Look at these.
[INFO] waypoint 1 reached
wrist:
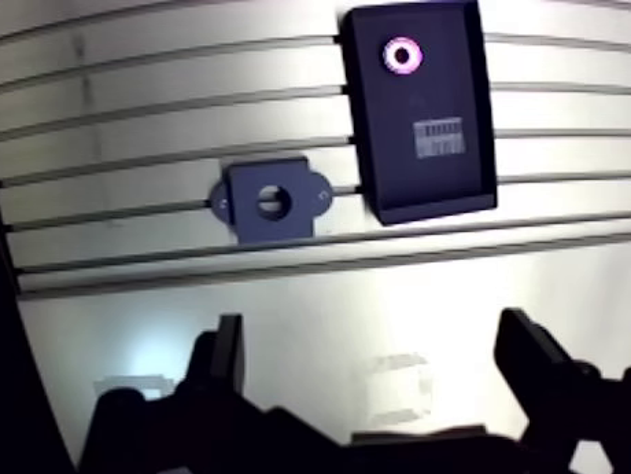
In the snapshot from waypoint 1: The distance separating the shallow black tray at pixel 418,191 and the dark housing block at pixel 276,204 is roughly 14.2 centimeters.
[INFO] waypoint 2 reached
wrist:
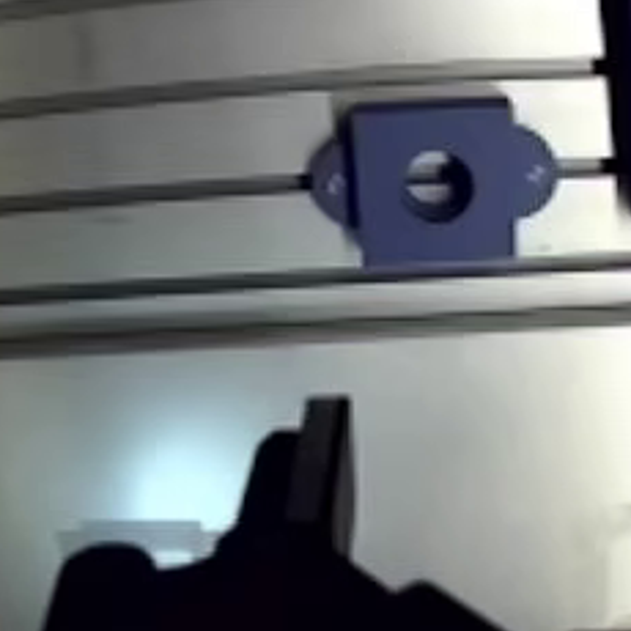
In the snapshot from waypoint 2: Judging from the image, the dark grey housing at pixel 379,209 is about 12.2 centimeters long.
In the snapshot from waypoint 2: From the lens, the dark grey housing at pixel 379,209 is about 49.5 centimeters away.
